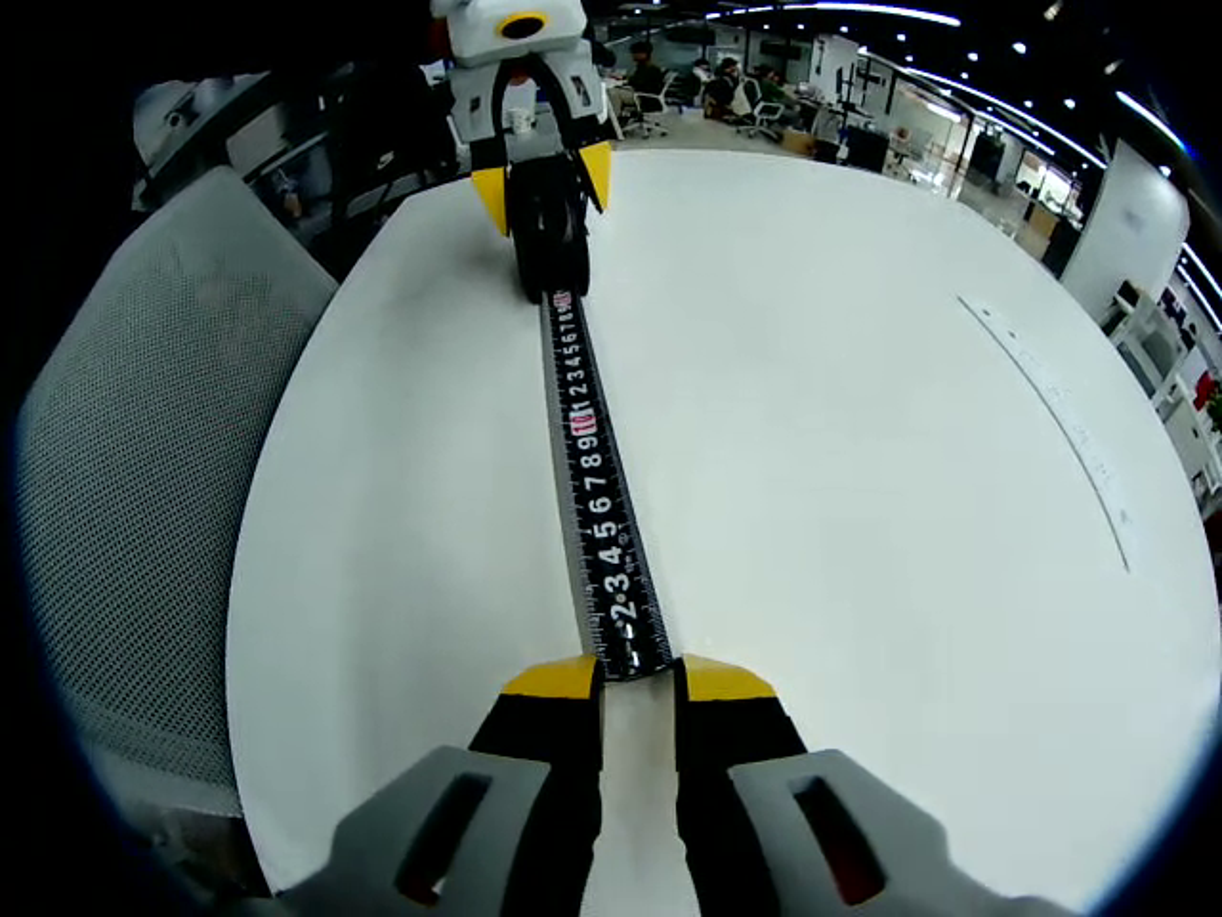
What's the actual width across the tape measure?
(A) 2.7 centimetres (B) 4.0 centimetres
A
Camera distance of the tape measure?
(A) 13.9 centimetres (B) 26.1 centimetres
A
